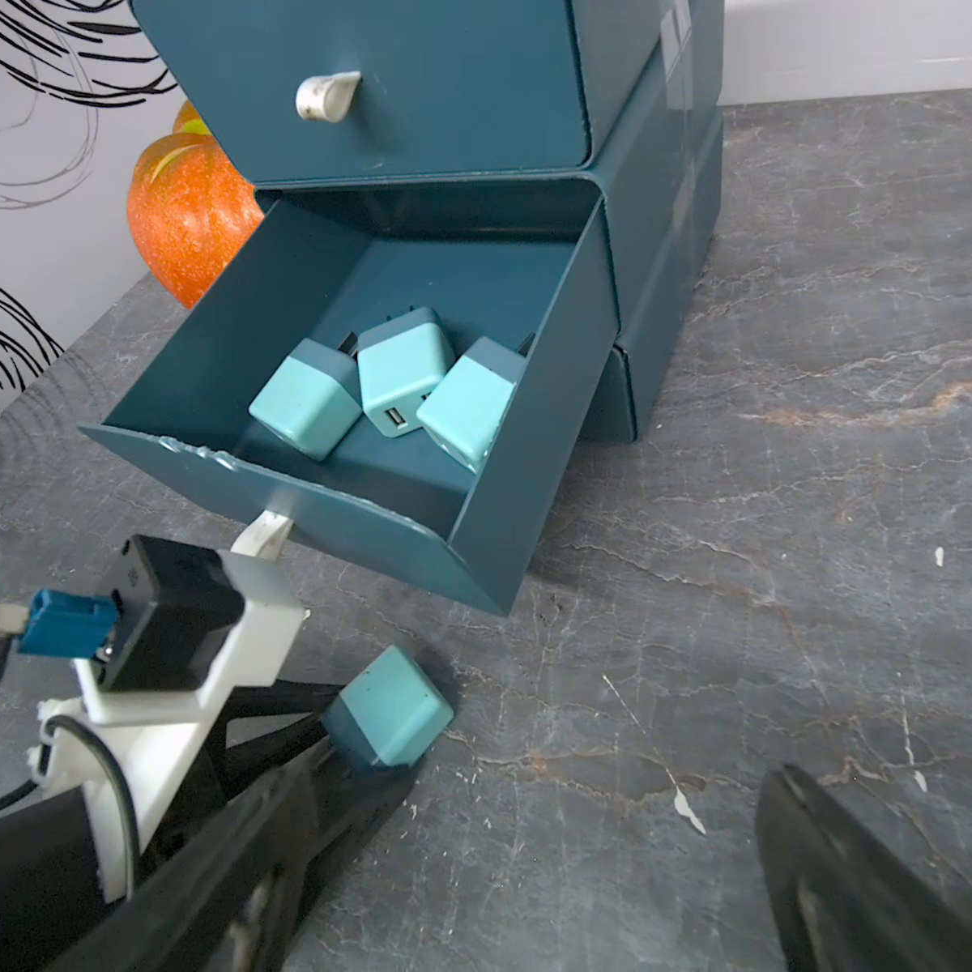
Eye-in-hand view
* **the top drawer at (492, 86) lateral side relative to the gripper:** left
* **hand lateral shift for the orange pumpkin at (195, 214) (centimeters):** 24 to the left
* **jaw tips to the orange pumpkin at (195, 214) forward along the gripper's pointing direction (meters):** 0.36
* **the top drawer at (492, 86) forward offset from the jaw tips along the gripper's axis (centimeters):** 16
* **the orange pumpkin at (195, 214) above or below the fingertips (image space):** above
